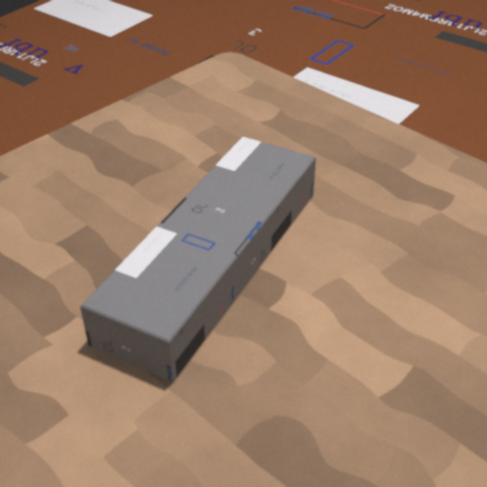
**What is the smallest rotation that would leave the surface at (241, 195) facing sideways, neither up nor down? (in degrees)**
approximately 90°

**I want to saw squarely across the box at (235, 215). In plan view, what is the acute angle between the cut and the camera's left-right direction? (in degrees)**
approximately 28°

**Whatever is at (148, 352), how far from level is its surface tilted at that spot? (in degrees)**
approximately 90°

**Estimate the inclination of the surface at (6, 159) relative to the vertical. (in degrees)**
approximately 88°

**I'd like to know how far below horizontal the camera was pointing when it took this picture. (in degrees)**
approximately 41°

